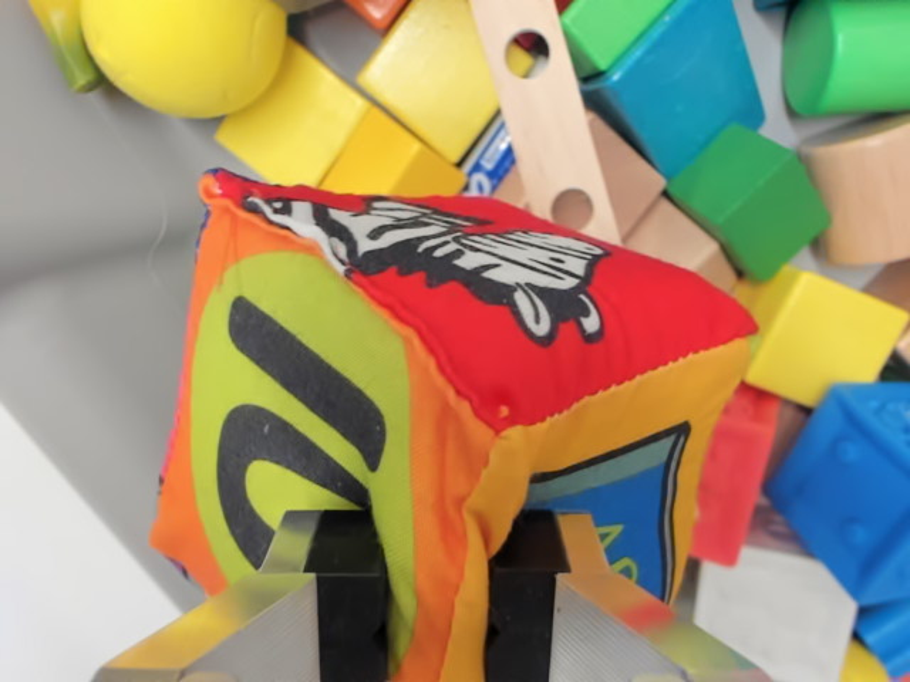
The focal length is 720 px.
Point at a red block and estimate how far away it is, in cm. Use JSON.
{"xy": [737, 455], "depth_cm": 24.9}
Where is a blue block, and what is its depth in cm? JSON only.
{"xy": [684, 84], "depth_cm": 23.8}
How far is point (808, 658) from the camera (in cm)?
28.1
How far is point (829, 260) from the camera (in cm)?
27.8
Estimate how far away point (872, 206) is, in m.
0.26
